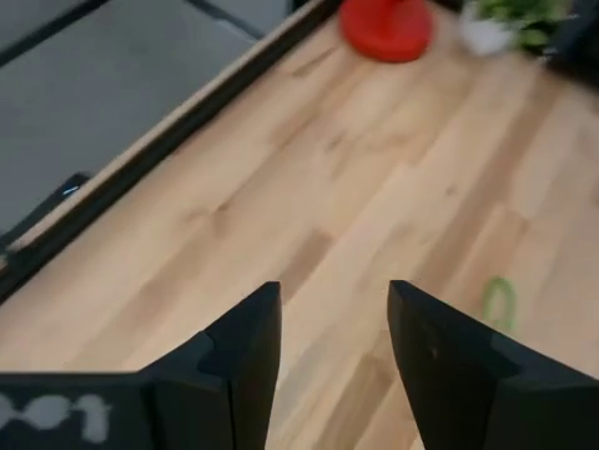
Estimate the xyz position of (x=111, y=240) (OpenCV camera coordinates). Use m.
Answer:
(-0.206, 0.017, 0.443)

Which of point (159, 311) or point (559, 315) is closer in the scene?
point (159, 311)

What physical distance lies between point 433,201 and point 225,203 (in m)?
0.26

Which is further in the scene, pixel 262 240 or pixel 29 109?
pixel 29 109

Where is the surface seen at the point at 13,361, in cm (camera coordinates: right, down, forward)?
(-27.1, 12.9, 38.0)

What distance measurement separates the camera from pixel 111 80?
5.422ft

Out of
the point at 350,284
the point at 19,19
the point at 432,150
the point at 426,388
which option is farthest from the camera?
the point at 19,19

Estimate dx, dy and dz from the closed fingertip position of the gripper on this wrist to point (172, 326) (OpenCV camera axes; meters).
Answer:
(-0.138, 0.082, 0.298)

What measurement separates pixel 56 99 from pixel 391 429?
1.74m

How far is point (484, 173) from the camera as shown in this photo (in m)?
0.53

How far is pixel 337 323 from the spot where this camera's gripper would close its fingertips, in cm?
32.6

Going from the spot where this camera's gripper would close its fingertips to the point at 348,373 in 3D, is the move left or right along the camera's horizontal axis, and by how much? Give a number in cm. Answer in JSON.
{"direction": "right", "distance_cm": 3.9}

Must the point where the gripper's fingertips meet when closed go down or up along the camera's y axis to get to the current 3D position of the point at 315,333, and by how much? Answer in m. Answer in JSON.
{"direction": "down", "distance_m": 0.091}

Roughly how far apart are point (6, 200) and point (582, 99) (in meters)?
1.63

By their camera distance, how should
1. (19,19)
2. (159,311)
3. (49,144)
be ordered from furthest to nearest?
(19,19) → (49,144) → (159,311)

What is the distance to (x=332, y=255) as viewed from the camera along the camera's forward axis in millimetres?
458

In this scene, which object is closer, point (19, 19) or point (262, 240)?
point (262, 240)

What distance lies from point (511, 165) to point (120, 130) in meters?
1.43

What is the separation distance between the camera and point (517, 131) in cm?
56.9

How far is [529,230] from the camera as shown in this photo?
496mm

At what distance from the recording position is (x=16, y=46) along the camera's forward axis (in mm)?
1683

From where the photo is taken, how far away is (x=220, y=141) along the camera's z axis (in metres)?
0.52

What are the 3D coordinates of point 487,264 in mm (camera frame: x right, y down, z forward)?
(220, 46, 470)

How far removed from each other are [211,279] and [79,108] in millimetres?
1468

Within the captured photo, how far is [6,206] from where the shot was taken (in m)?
1.37

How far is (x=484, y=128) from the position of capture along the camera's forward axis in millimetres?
566

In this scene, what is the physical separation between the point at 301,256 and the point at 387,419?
18.6 cm
